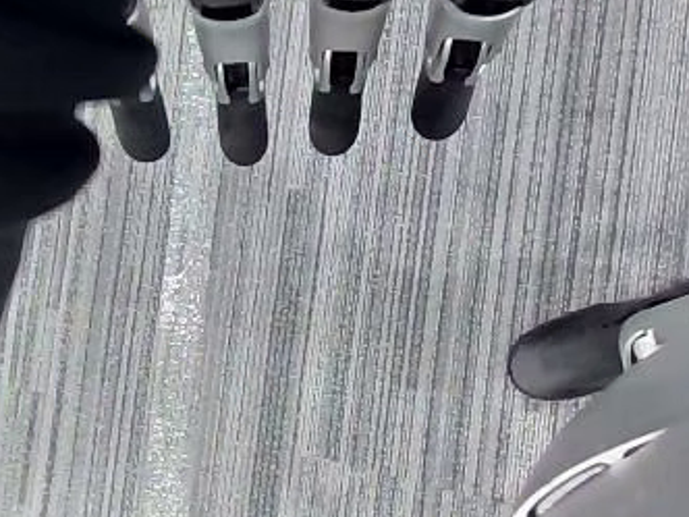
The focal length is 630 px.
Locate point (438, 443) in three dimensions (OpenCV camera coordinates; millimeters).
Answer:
(76, 156, 555)

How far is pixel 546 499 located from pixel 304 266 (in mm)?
430

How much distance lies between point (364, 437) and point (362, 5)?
0.482 m

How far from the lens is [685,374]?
0.191 metres

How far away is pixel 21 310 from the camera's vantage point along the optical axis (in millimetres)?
629

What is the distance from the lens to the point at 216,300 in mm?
589

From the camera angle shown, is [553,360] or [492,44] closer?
[492,44]

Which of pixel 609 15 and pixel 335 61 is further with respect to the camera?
pixel 609 15

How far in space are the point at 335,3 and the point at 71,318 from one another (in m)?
0.573

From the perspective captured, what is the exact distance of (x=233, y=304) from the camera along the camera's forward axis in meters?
0.586

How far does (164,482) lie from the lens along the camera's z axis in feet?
1.948

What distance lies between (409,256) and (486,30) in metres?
0.431

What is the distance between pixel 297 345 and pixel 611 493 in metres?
0.445

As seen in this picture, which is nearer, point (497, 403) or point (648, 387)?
point (648, 387)

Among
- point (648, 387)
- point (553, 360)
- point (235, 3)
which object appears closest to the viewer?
point (235, 3)

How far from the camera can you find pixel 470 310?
1.818ft

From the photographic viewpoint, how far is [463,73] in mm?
153

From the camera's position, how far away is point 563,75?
1.803ft

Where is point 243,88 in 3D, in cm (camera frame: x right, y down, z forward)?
(-2.6, -4.4, 15.8)

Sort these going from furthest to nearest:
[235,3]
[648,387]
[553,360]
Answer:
1. [553,360]
2. [648,387]
3. [235,3]

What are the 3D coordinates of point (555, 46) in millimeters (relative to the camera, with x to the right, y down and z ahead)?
(166, -172, 551)

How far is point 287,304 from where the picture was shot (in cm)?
57.8

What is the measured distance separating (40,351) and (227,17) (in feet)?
1.948
